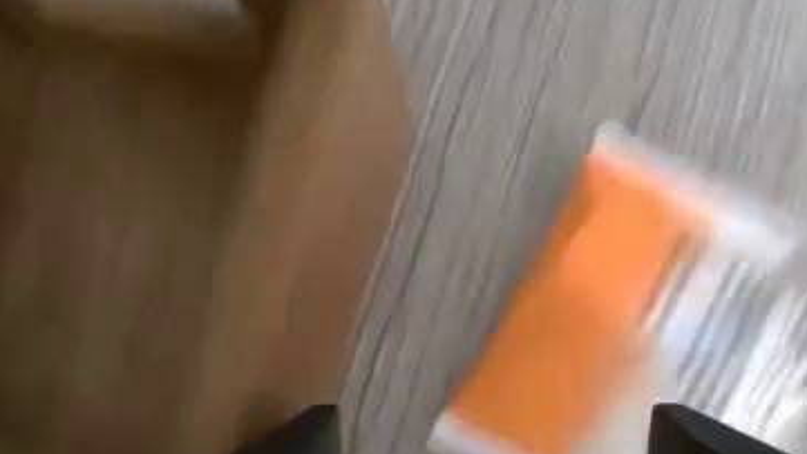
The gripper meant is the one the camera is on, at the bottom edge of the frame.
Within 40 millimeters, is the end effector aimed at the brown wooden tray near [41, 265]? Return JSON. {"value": false}
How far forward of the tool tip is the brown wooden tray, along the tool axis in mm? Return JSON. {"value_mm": 29}
